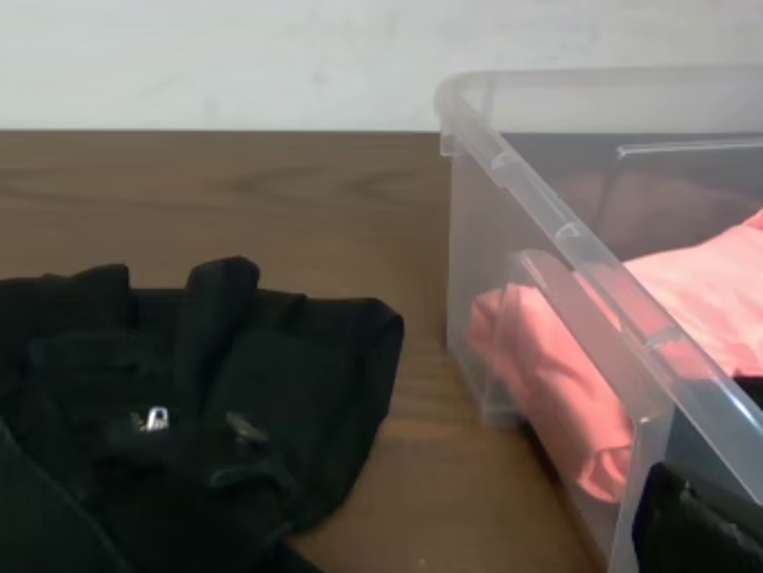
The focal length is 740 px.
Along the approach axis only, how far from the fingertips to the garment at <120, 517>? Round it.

8 cm

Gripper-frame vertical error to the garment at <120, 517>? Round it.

down 9 cm

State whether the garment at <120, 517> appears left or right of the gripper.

left

